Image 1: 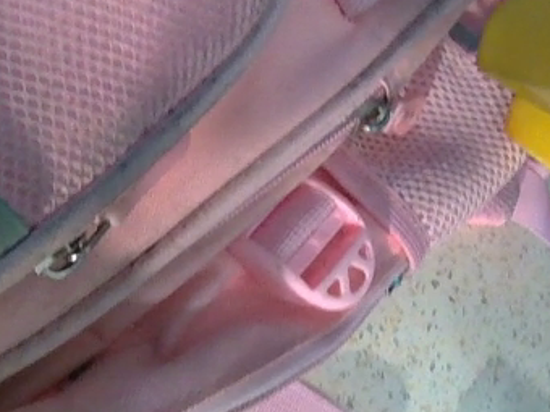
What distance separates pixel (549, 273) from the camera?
It's about 31 centimetres away.

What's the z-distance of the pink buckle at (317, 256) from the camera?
Somewhere near 17 centimetres.

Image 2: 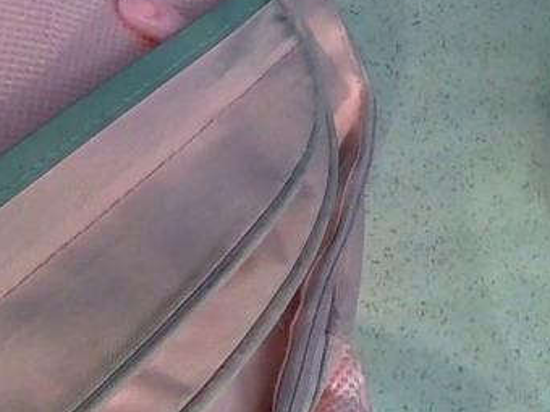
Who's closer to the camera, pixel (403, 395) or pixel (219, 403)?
Pixel (219, 403) is closest.

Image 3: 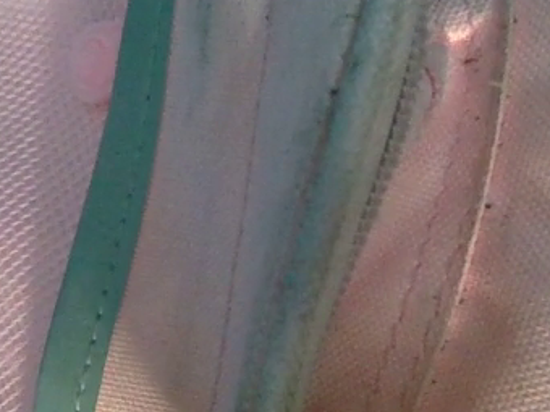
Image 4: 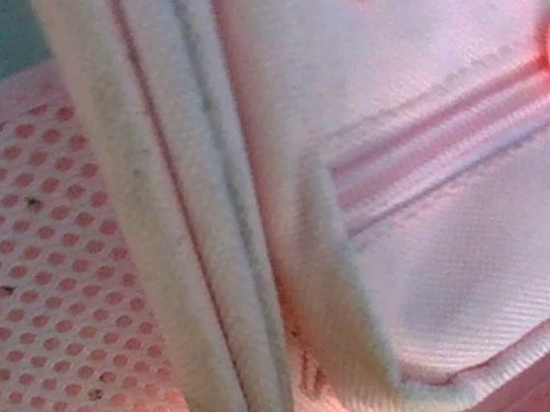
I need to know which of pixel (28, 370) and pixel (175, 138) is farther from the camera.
The more distant is pixel (28, 370).

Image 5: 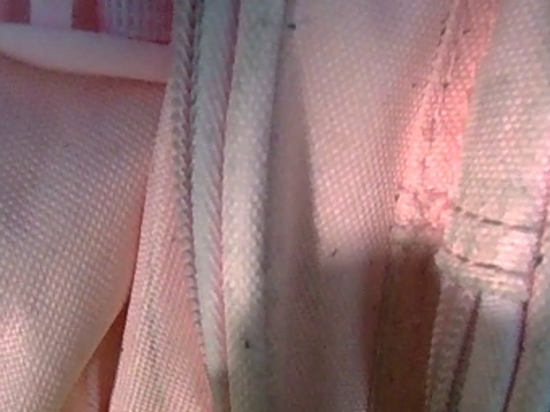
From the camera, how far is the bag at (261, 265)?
Looks like 8 centimetres.

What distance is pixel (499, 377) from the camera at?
8 centimetres or so.

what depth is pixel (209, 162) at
Depth: 8 centimetres.

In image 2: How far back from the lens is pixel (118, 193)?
The camera is 16 centimetres from pixel (118, 193).

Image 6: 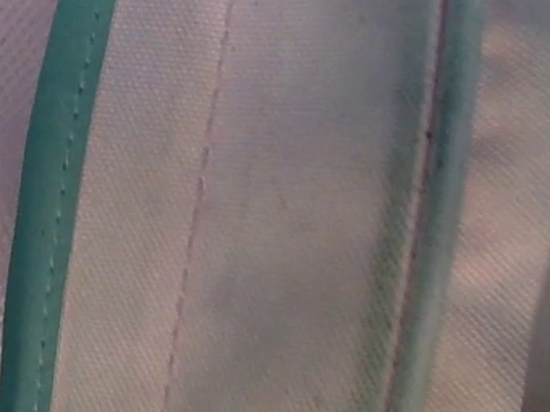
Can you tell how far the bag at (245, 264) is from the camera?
Depth: 10 centimetres.

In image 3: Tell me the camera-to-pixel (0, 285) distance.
Estimated at 10 centimetres.

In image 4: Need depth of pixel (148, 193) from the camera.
Roughly 7 centimetres.

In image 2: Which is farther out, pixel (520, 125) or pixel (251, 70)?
I think pixel (520, 125).

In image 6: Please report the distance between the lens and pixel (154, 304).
Pixel (154, 304) sits about 9 centimetres away.

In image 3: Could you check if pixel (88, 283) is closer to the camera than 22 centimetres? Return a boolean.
true

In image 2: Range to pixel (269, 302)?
Somewhere near 19 centimetres.

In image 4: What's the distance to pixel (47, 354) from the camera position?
It's roughly 9 centimetres from the lens.

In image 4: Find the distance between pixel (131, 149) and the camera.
Maybe 6 centimetres.

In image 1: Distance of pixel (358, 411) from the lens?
Approximately 24 centimetres.

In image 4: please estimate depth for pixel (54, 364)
9 centimetres.

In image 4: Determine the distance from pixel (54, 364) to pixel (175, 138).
I get 4 centimetres.

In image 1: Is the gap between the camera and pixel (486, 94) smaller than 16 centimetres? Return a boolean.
false

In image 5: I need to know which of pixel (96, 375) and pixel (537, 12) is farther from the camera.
Pixel (96, 375), it's more distant.

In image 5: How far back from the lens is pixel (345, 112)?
9 centimetres, roughly.

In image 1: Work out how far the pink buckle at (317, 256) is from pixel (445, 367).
Around 13 centimetres.

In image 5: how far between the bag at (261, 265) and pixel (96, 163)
It's about 3 centimetres.

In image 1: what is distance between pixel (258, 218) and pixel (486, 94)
Around 9 centimetres.

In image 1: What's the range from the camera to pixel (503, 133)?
Approximately 21 centimetres.

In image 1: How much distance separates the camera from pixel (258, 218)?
Roughly 17 centimetres.

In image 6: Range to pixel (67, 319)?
It's roughly 9 centimetres from the lens.

